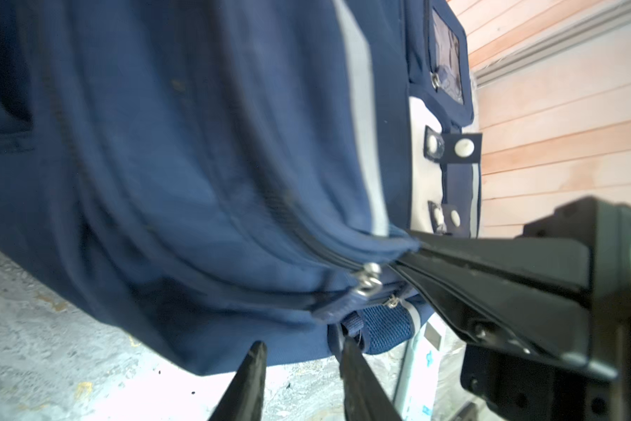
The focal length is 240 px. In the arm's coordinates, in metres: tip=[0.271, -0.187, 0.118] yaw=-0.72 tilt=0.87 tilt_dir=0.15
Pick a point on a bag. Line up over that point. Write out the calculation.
Bag: at (195, 152)
Where the gripper would land: (258, 330)
Gap right in the picture ≈ -0.047 m
Gap up in the picture ≈ 0.061 m
Picture right, in the arm's axes = (cos(yaw), sin(yaw)) = (cos(-0.72), sin(-0.72)) = (0.752, -0.659)
Picture up, in the arm's axes = (-sin(yaw), cos(yaw)) = (0.659, 0.752)
Move = gap right × picture right + gap up × picture up = -0.047 × (0.752, -0.659) + 0.061 × (0.659, 0.752) = (0.005, 0.077) m
Goal = tip + move = (0.271, -0.187) + (0.005, 0.077) = (0.276, -0.110) m
Distance to move = √(0.005² + 0.077²) = 0.077 m
Already lined up (within 0.02 m)? 0.077 ≥ 0.02, so no
